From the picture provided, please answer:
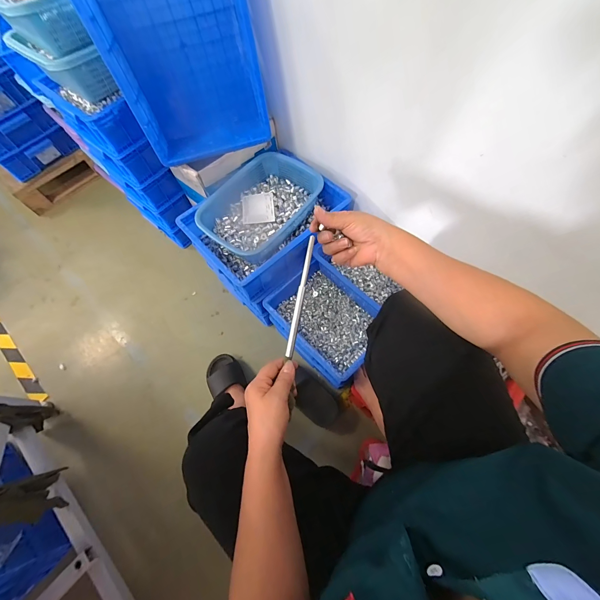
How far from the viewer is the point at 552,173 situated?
48.1cm

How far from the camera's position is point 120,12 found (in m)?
0.60

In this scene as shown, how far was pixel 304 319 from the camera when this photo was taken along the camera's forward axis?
0.84 meters

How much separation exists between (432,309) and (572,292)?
40.9 centimetres

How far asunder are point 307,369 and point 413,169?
60.6 cm

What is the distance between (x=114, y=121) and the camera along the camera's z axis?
2.391 feet

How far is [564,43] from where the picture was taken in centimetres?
37.9

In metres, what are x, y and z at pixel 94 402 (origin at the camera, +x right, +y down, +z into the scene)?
(-0.657, 0.328, 0.908)

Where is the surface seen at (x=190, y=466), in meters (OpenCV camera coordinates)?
(-0.158, 0.238, 0.407)

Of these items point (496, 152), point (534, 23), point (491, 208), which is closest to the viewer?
point (534, 23)

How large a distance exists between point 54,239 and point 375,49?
137.5cm

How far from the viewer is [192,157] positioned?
0.79m

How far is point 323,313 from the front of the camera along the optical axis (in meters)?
0.84

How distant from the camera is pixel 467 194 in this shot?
596 mm

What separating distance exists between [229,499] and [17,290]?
4.094 ft

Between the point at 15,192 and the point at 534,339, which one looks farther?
the point at 15,192

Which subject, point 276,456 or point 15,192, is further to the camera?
point 15,192

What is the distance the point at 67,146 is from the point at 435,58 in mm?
1457

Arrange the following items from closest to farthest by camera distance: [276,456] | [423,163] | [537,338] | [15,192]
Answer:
[537,338], [276,456], [423,163], [15,192]

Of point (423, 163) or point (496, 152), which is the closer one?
point (496, 152)

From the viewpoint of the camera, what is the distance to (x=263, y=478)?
1.120 ft

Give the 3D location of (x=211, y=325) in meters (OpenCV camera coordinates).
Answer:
(-0.312, 0.089, 0.998)

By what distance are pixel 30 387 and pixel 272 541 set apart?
1049 mm
